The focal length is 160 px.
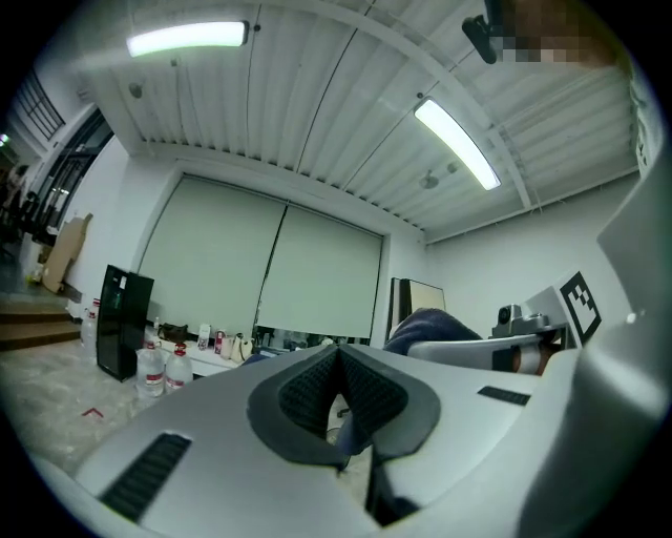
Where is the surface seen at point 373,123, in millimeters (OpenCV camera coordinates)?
(375, -1467, 1250)

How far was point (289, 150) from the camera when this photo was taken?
1.721 metres

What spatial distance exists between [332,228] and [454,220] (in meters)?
2.190

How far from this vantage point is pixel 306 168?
78.83 inches

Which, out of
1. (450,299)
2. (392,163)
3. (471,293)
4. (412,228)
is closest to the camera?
(392,163)

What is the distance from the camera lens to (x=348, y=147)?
1593 millimetres

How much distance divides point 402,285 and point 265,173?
265.2cm

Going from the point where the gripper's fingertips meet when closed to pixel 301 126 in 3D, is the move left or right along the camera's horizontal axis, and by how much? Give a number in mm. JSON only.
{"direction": "left", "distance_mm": 385}

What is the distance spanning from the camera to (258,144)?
162.5cm

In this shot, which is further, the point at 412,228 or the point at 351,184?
the point at 412,228

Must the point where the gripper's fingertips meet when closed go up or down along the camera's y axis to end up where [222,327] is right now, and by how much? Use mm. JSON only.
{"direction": "down", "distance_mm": 696}

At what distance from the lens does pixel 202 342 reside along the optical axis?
144.1cm

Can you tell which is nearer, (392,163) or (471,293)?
(392,163)

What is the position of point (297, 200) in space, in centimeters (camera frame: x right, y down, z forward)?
(-58.7, -104.0, 227.0)

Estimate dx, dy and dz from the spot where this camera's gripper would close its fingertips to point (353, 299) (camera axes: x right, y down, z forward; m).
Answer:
(0.260, 0.444, 2.327)

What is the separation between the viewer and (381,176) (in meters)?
1.923

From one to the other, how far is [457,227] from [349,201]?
6.500 ft

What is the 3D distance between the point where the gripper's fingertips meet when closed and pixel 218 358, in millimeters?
2110

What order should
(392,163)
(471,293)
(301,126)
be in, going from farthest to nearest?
(471,293) > (392,163) > (301,126)

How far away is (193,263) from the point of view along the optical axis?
165.5 centimetres

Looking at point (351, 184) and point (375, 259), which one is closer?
point (351, 184)

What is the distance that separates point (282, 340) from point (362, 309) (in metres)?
1.293

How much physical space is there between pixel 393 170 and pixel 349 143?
0.662 meters

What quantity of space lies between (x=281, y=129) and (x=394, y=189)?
66.46 inches

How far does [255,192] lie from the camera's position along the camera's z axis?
2093 millimetres

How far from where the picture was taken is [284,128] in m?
1.408

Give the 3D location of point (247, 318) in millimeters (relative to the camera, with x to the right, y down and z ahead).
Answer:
(-1146, 654, 1836)
